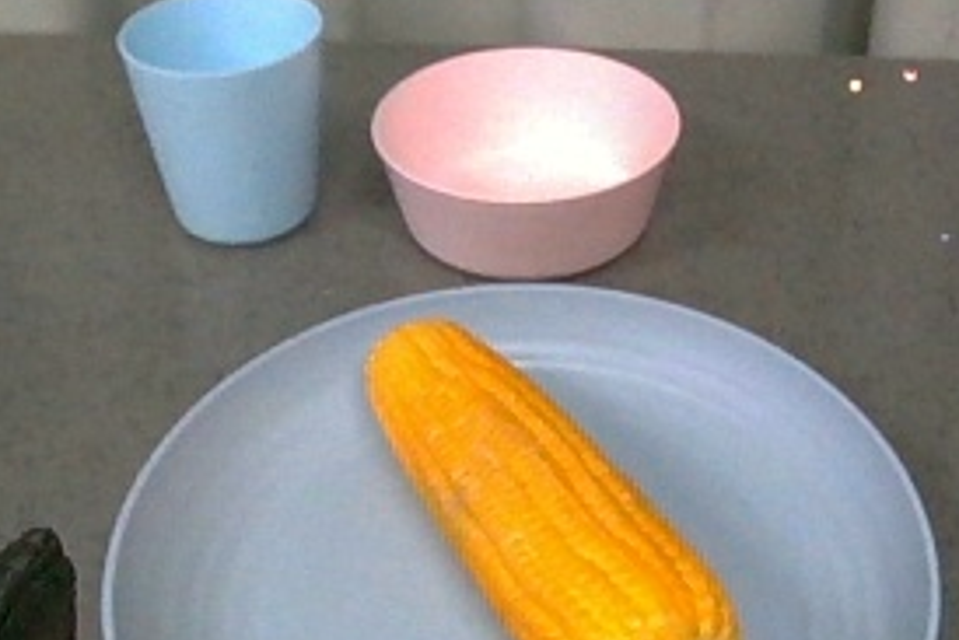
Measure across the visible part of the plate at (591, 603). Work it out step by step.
Real size ≈ 22.0 cm
Opposite edges: (103, 603), (936, 603)
Size in pixels = 936 - 103 = 833 px
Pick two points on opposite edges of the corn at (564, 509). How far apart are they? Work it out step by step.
Real size ≈ 4.7 cm
Opposite edges: (480, 583), (614, 466)
Size in pixels = √((614 - 480)² + (583 - 466)²) = 178 px
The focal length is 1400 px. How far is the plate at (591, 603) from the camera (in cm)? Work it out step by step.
Distance from the camera = focal length × real size / size in pixels = 1400 × 22.0 / 833 = 37.0 cm
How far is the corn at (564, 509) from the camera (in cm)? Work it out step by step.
Distance from the camera = focal length × real size / size in pixels = 1400 × 4.7 / 178 = 37.0 cm
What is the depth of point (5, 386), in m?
0.49
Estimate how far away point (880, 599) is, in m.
0.38
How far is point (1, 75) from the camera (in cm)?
68.9
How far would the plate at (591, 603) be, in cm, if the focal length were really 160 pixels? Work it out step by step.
Distance from the camera = focal length × real size / size in pixels = 160 × 22.0 / 833 = 4.2 cm
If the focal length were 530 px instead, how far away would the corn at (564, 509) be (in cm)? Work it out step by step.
Distance from the camera = focal length × real size / size in pixels = 530 × 4.7 / 178 = 14.0 cm
